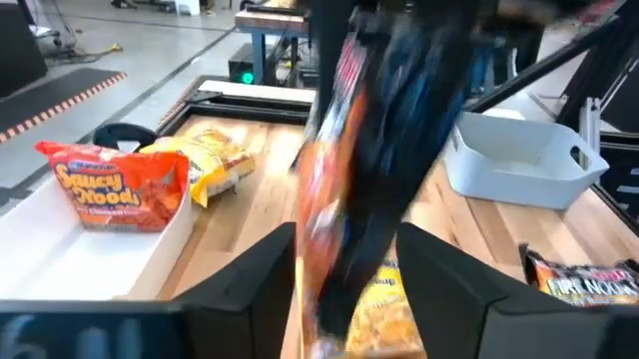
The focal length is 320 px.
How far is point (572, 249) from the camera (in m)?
0.423
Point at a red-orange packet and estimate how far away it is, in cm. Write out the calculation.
Position in the image: (125, 187)
Edges: (61, 184), (183, 194)
Size in the image = sqrt((183 - 61)^2 + (194 - 184)^2) = 122 px
Real size: about 12.5 cm
Distance from the camera = focal length * real size / size in the image = 320 * 12.5 / 122 = 32.8 cm
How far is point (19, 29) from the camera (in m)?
2.677
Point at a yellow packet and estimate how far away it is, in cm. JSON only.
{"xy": [223, 164], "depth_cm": 41.8}
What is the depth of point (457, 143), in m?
0.500
